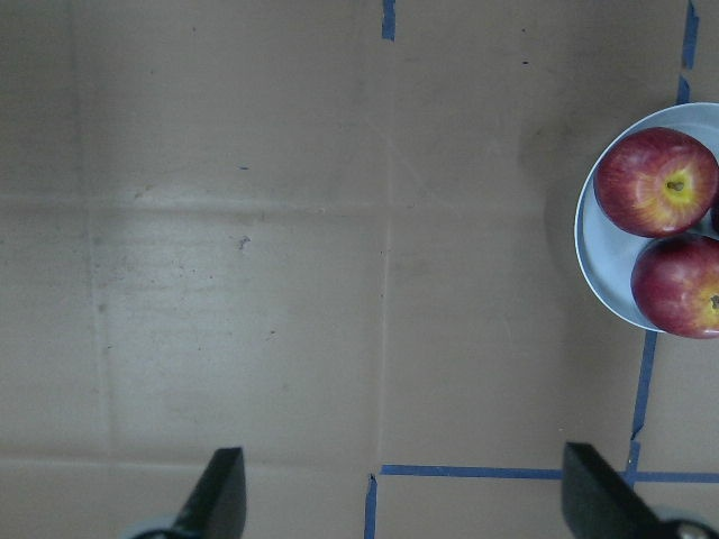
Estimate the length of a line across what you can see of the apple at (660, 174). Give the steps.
True span: about 7.5 cm
Endpoints: (631, 232), (681, 133)
Span in the image = sqrt((681 - 631)^2 + (232 - 133)^2) = 111 px
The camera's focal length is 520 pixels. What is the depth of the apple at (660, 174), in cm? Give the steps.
Distance from the camera = focal length * true span / span in the image = 520 * 7.5 / 111 = 35.1 cm
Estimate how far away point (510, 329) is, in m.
0.454
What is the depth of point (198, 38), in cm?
41.3
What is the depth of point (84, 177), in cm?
43.4
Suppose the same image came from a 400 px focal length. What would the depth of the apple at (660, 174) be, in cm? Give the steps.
Distance from the camera = focal length * true span / span in the image = 400 * 7.5 / 111 = 27.0 cm
